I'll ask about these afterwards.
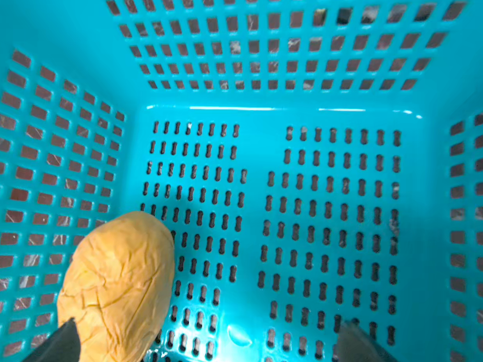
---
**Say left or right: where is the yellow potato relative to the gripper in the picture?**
Left.

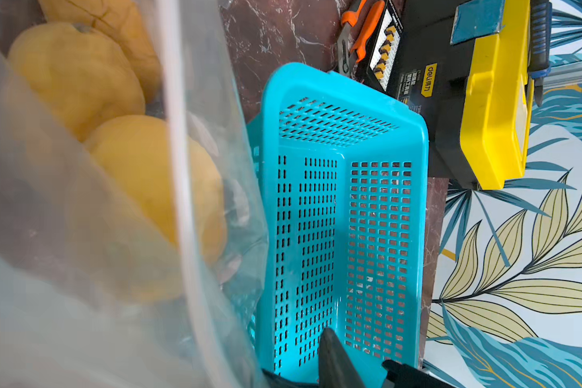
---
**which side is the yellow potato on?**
Left.

